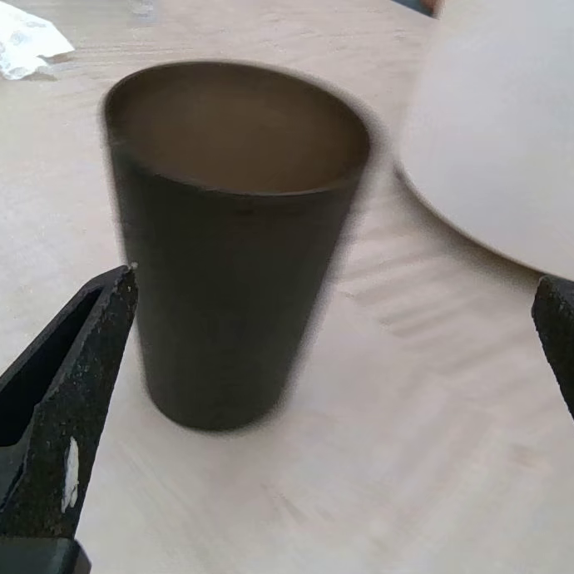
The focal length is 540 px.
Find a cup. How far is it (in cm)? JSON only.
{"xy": [228, 275], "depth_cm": 15.3}
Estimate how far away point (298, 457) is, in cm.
20.7
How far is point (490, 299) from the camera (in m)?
0.295
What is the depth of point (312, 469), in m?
0.204
